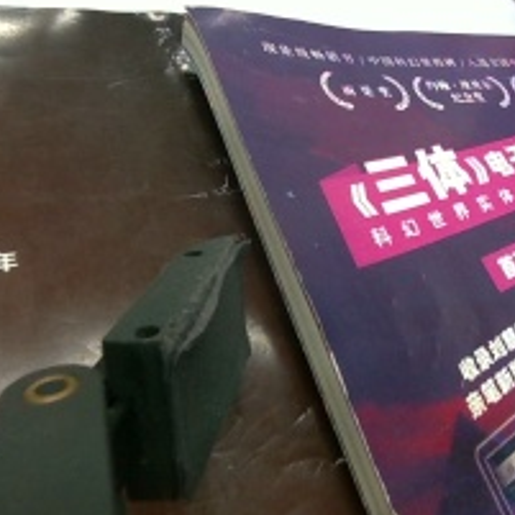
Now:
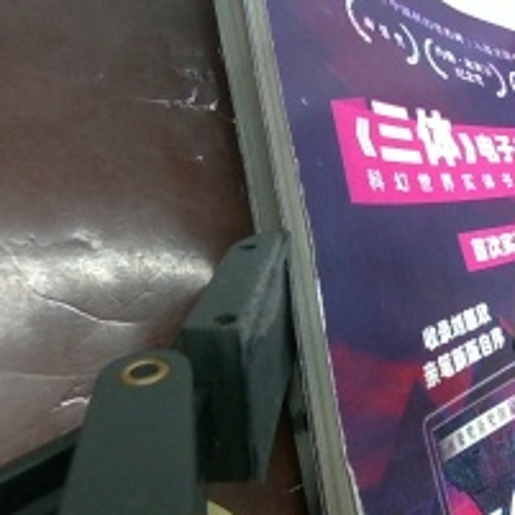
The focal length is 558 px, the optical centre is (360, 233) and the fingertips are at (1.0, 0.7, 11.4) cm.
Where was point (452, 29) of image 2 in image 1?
[441, 57]
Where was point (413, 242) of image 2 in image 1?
[432, 281]
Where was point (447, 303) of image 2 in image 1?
[481, 330]
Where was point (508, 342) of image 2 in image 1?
out of view
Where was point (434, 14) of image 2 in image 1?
[418, 49]
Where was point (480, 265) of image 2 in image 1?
[512, 282]
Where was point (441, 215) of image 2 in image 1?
[459, 246]
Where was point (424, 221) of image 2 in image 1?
[441, 257]
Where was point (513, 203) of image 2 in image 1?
out of view
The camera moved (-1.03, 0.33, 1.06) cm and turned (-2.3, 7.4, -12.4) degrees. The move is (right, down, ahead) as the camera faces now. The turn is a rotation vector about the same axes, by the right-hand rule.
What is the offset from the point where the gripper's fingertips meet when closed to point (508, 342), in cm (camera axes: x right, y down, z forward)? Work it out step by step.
Match in image 1: out of view, so can't triangulate
Depth by eye ≈ 12.1 cm
Right of the camera = (x − centre x) × depth / focal length = (508 − 360) × 12.1 / 558 = 3.2 cm
Down from the camera = (y − centre y) × depth / focal length = (342 − 233) × 12.1 / 558 = 2.4 cm
Offset = (right, down, depth) − fingertips = (3.2, 2.4, 12.1) − (1.0, 0.7, 11.4) = (2.2, 1.7, 0.7) cm
Between the fingers? maybe
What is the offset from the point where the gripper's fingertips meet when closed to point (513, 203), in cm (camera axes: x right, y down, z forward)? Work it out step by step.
Match in image 1: out of view, so can't triangulate
Depth by eye ≈ 15.9 cm
Right of the camera = (x − centre x) × depth / focal length = (513 − 360) × 15.9 / 558 = 4.4 cm
Down from the camera = (y − centre y) × depth / focal length = (203 − 233) × 15.9 / 558 = -0.9 cm
Offset = (right, down, depth) − fingertips = (4.4, -0.9, 15.9) − (1.0, 0.7, 11.4) = (3.4, -1.6, 4.5) cm
Between the fingers? no
